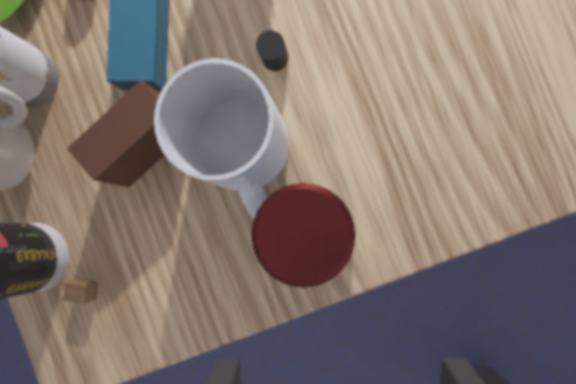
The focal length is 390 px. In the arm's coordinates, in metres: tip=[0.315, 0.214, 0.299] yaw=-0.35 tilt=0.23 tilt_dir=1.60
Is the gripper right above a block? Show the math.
Block: at (122, 139)
Spot straight below the gripper: (342, 281)
Offset right in the picture ≈ -0.179 m
Offset up in the picture ≈ 0.124 m
Picture right, in the arm's axes = (cos(yaw), sin(yaw)) = (cos(-0.35), sin(-0.35)) = (0.939, -0.343)
Picture up, in the arm's axes = (-sin(yaw), cos(yaw)) = (0.343, 0.939)
Move = offset right × picture right + offset up × picture up = -0.179 × (0.939, -0.343) + 0.124 × (0.343, 0.939) = (-0.126, 0.178) m
Target = tip + move = (0.315, 0.214) + (-0.126, 0.178) = (0.189, 0.392) m
Length of the move = √((-0.126)² + 0.178²) = 0.218 m
Lined up (within 0.02 m)? 0.218 ≥ 0.02, so no
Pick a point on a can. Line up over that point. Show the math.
Can: at (303, 234)
Spot straight below the gripper: (342, 281)
Offset right in the picture ≈ -0.023 m
Offset up in the picture ≈ 0.046 m
Picture right, in the arm's axes = (cos(yaw), sin(yaw)) = (cos(-0.35), sin(-0.35)) = (0.939, -0.343)
Picture up, in the arm's axes = (-sin(yaw), cos(yaw)) = (0.343, 0.939)
Move = offset right × picture right + offset up × picture up = -0.023 × (0.939, -0.343) + 0.046 × (0.343, 0.939) = (-0.006, 0.051) m
Target = tip + move = (0.315, 0.214) + (-0.006, 0.051) = (0.309, 0.265) m
Length of the move = √((-0.006)² + 0.051²) = 0.051 m
Lined up before moving (within 0.02 m)? 0.051 ≥ 0.02, so no
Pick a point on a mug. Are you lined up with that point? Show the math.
Mug: at (222, 128)
Spot straight below the gripper: (342, 281)
Offset right in the picture ≈ -0.111 m
Offset up in the picture ≈ 0.145 m
Picture right, in the arm's axes = (cos(yaw), sin(yaw)) = (cos(-0.35), sin(-0.35)) = (0.939, -0.343)
Picture up, in the arm's axes = (-sin(yaw), cos(yaw)) = (0.343, 0.939)
Move = offset right × picture right + offset up × picture up = -0.111 × (0.939, -0.343) + 0.145 × (0.343, 0.939) = (-0.054, 0.174) m
Target = tip + move = (0.315, 0.214) + (-0.054, 0.174) = (0.261, 0.388) m
Length of the move = √((-0.054)² + 0.174²) = 0.182 m
Lined up (within 0.02 m)? 0.182 ≥ 0.02, so no
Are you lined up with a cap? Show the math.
Cap: at (272, 50)
Spot straight below the gripper: (342, 281)
Offset right in the picture ≈ -0.060 m
Offset up in the picture ≈ 0.205 m
Picture right, in the arm's axes = (cos(yaw), sin(yaw)) = (cos(-0.35), sin(-0.35)) = (0.939, -0.343)
Picture up, in the arm's axes = (-sin(yaw), cos(yaw)) = (0.343, 0.939)
Move = offset right × picture right + offset up × picture up = -0.060 × (0.939, -0.343) + 0.205 × (0.343, 0.939) = (0.014, 0.213) m
Target = tip + move = (0.315, 0.214) + (0.014, 0.213) = (0.329, 0.427) m
Length of the move = √(0.014² + 0.213²) = 0.213 m
Lined up (within 0.02 m)? 0.213 ≥ 0.02, so no
